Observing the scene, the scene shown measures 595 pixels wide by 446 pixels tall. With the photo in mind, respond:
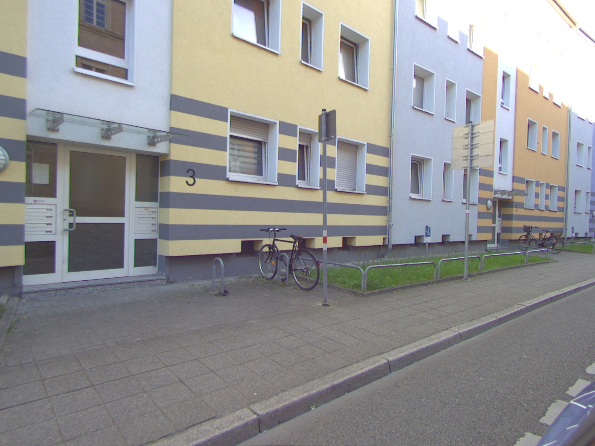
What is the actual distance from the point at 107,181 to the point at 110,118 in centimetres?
261

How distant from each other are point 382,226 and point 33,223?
27.7 feet

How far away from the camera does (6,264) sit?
4.88 meters

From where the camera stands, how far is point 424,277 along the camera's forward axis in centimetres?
806

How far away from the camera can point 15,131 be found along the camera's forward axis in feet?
16.1

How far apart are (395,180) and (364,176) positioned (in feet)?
4.76

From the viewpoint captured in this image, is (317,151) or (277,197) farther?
(317,151)

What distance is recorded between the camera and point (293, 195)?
8.45 meters

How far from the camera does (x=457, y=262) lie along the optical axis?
33.6 ft

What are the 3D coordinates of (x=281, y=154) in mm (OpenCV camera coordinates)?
(-355, -1463, 8150)

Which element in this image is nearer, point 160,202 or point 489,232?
point 160,202

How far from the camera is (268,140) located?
8.25 meters

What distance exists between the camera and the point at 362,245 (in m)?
10.6

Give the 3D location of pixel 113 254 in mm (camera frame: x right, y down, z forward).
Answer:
(-3156, 510, 6239)

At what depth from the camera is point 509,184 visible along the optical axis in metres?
16.5

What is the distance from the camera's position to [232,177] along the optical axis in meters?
7.65

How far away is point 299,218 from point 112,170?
13.7 feet

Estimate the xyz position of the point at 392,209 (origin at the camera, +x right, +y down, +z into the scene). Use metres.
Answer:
(2.74, -0.39, 10.83)

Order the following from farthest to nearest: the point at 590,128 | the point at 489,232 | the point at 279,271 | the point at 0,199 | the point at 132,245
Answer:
the point at 590,128
the point at 489,232
the point at 279,271
the point at 132,245
the point at 0,199

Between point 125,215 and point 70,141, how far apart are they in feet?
4.58

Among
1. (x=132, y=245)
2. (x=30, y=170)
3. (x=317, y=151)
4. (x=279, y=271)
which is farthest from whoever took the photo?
(x=317, y=151)

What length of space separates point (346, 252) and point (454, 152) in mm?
3591
